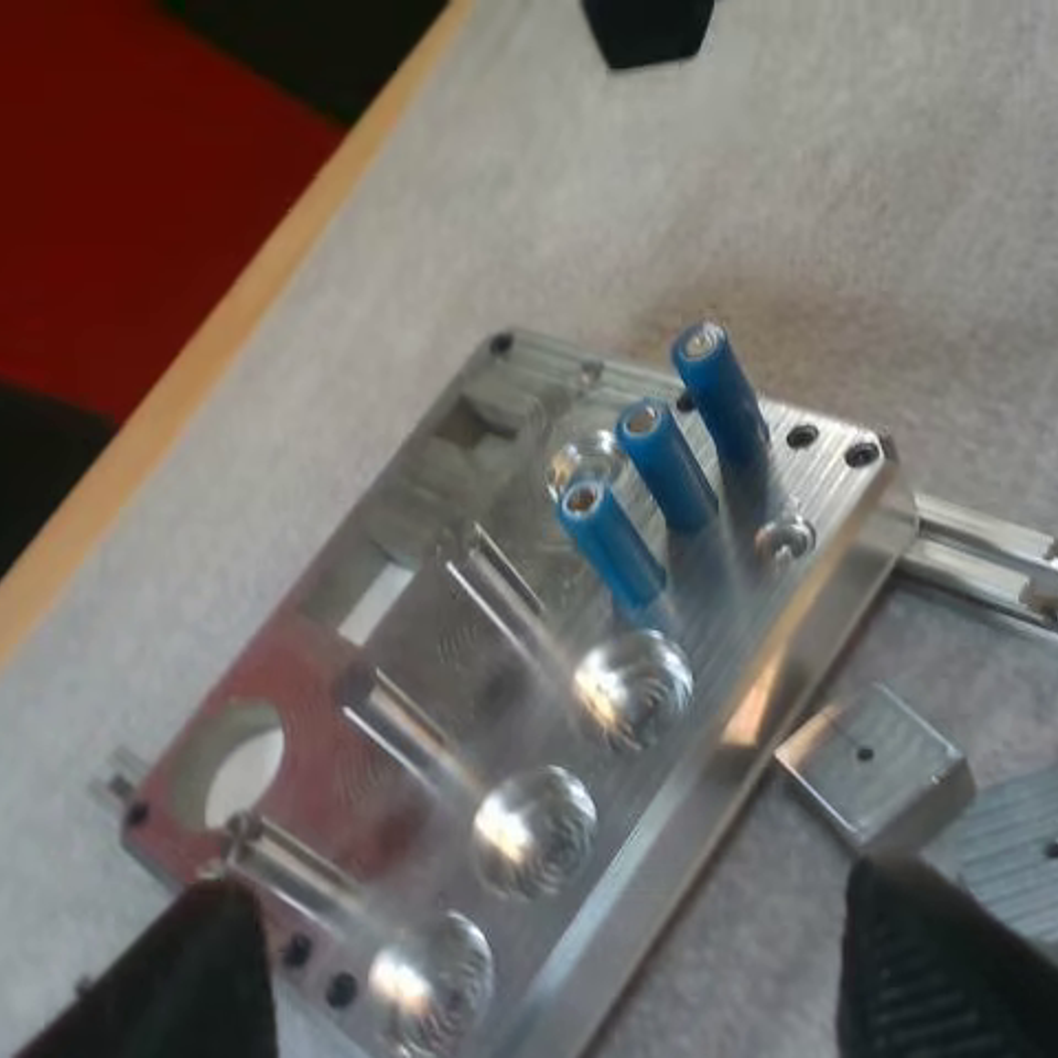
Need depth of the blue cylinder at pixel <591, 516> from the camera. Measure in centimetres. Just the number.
39.4
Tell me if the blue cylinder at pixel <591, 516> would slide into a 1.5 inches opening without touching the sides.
Yes.
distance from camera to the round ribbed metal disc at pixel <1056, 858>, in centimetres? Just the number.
36.0
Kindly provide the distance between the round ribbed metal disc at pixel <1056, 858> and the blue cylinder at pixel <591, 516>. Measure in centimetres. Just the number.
15.6
